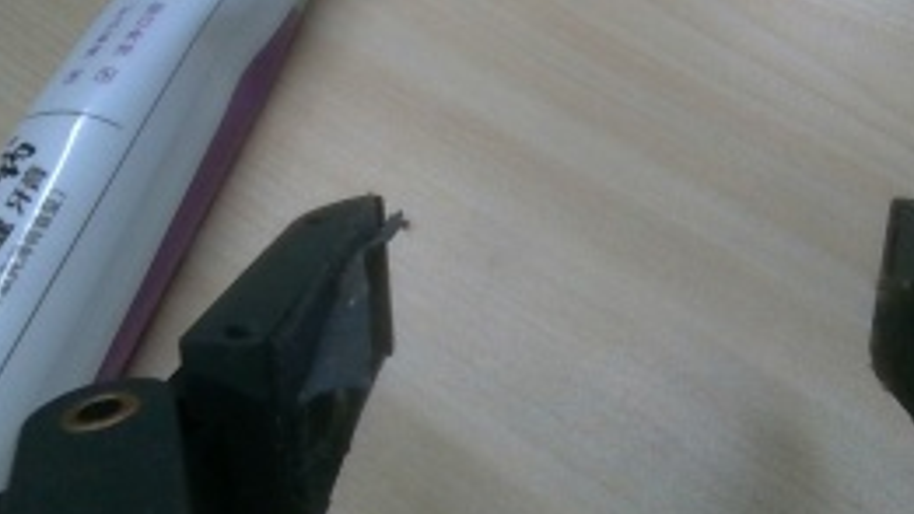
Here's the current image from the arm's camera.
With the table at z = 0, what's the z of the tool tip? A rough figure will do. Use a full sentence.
The tool tip's height over the table is 0.03 meters.
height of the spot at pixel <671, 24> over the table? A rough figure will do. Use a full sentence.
Measured up from the table, the spot at pixel <671, 24> is at 0.00 meters.
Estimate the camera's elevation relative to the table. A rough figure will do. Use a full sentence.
The lens's height over the table is 0.13 meters.
